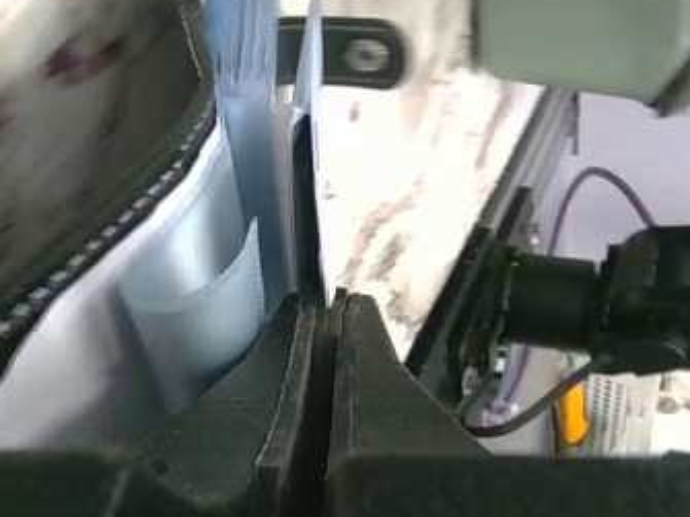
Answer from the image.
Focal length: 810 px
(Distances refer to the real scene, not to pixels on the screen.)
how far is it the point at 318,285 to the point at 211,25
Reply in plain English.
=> Measured point to point, the point at 318,285 and the point at 211,25 are 0.050 m apart.
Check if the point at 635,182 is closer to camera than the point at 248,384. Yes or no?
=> No
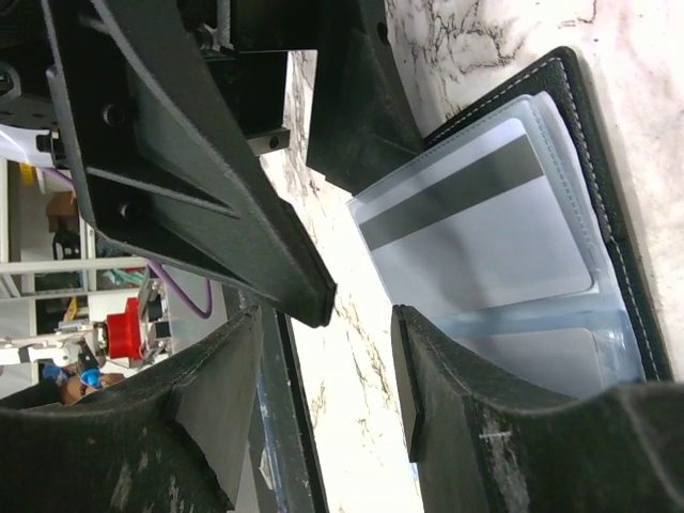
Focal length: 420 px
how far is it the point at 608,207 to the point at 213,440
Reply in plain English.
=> Measured point to point, the point at 608,207 and the point at 213,440 are 0.119 m apart.
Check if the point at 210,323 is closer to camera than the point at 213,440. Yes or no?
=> No
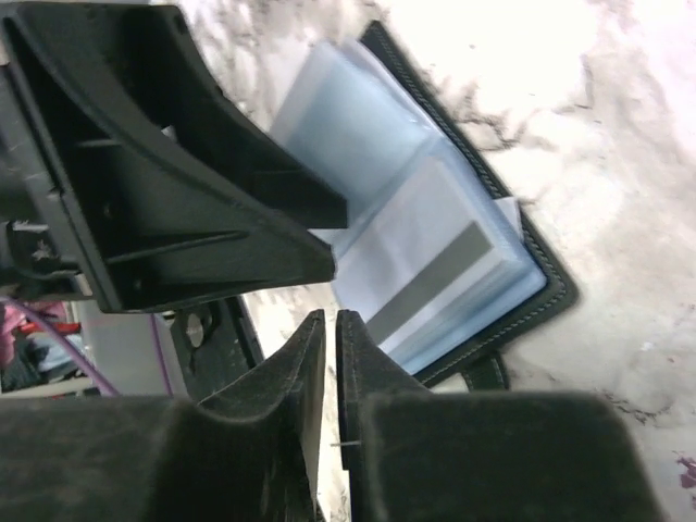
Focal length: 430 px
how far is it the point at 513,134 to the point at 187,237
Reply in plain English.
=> Measured point to point, the point at 513,134 and the point at 187,237 are 0.126 m apart.
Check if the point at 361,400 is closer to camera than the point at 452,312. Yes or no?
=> Yes
